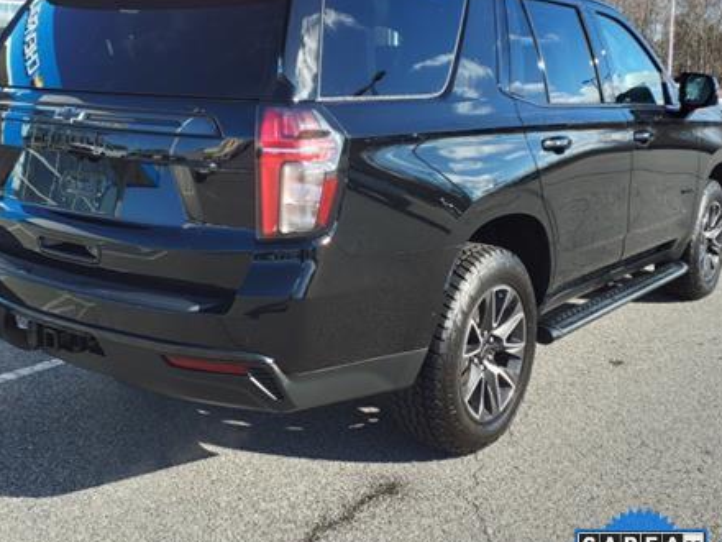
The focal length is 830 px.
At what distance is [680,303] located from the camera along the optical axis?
19.5 feet

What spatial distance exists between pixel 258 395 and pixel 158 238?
611mm

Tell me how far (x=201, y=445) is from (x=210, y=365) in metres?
0.97

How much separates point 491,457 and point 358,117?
1.56 m

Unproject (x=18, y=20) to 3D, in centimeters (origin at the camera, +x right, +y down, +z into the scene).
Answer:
(-147, -107, 348)

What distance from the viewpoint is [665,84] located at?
17.0ft

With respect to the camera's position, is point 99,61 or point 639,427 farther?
point 639,427

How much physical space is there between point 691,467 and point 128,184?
8.01ft

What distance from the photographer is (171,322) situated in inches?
105

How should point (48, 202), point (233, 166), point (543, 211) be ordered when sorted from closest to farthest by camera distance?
point (233, 166)
point (48, 202)
point (543, 211)

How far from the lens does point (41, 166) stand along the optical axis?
3.09 meters

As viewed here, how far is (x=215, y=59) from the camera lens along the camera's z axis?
277cm

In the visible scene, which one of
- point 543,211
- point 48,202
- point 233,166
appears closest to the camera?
point 233,166

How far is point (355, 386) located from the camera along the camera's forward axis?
2881 mm

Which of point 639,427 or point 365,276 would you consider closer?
point 365,276

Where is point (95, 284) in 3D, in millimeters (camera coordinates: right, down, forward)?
(-922, 48, 2878)

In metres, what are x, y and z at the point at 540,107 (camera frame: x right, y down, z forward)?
(0.81, -0.74, 3.73)

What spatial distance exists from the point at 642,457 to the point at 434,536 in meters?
1.09

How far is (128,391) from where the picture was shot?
4061 millimetres

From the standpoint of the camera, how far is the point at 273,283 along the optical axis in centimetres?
259

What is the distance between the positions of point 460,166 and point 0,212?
1826mm

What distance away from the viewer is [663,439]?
3.66m

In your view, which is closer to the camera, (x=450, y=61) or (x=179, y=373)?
(x=179, y=373)
